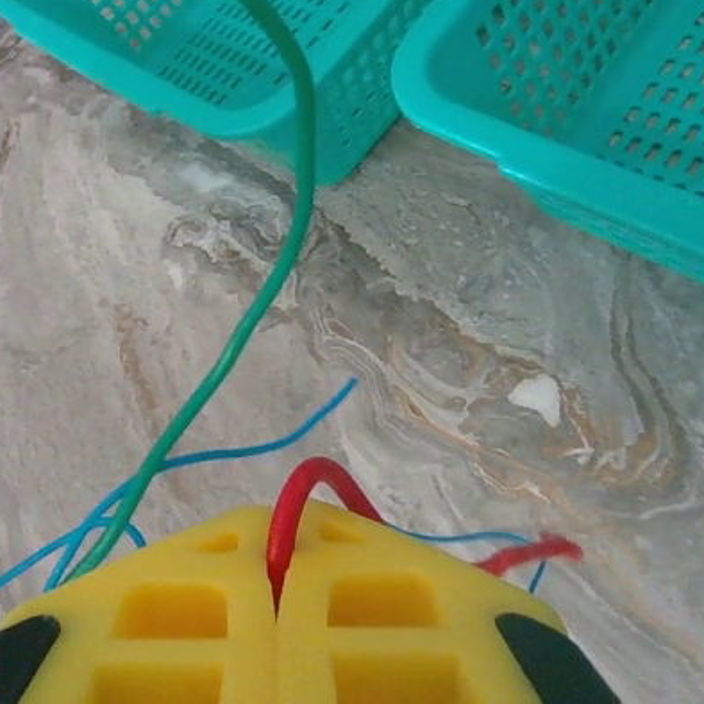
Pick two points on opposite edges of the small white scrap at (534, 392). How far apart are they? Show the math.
Physical span: about 1.8 cm
Edge pixels: (519, 383), (559, 406)
Span in the image = sqrt((559 - 519)^2 + (406 - 383)^2) = 46 px
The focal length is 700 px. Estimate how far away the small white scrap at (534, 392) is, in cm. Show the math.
Depth = focal length * physical span / span in the image = 700 * 1.8 / 46 = 27.4 cm
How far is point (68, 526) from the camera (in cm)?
34.5
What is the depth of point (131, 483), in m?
0.333
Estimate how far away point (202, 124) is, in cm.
28.2
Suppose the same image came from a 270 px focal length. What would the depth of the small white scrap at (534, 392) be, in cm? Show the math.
Depth = focal length * physical span / span in the image = 270 * 1.8 / 46 = 10.6 cm
